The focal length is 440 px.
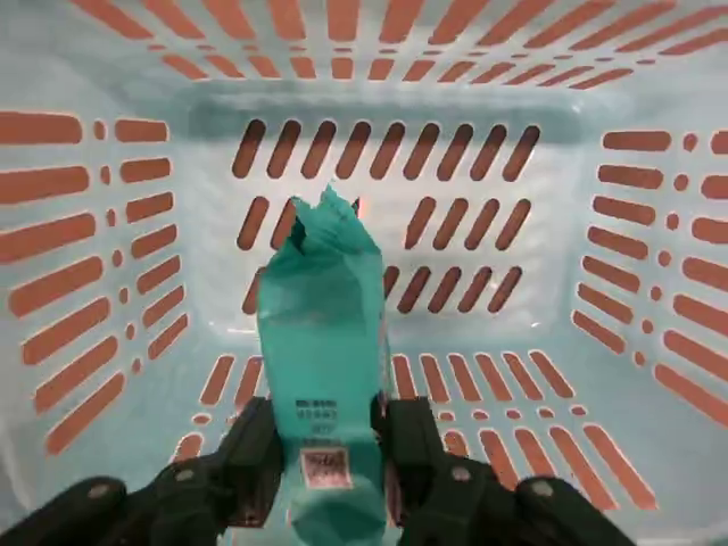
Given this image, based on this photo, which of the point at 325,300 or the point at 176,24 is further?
the point at 176,24

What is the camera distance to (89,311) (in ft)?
0.61

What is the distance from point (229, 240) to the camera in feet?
0.95

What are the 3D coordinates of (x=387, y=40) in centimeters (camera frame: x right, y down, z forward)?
(0.8, -9.4, 17.2)

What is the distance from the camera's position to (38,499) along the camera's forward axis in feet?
0.53

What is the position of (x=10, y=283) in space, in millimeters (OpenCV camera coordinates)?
(-119, 2, 146)

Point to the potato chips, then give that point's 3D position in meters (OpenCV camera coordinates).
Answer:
(324, 342), at (-0.011, 0.016, 0.110)

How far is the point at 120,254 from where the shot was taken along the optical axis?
0.683 ft

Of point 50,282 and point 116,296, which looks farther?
point 116,296

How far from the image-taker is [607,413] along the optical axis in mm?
242

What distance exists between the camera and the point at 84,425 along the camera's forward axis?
0.19 meters

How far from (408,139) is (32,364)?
0.740ft

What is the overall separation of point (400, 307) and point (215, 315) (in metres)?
0.13

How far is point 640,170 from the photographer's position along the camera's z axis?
0.778 ft

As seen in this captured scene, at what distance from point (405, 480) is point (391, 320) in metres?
0.21

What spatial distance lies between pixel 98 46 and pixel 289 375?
145mm

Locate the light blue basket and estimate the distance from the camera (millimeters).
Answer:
(637, 286), 243 millimeters

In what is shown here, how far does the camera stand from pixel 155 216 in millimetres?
240

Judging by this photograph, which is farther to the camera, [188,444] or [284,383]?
[188,444]
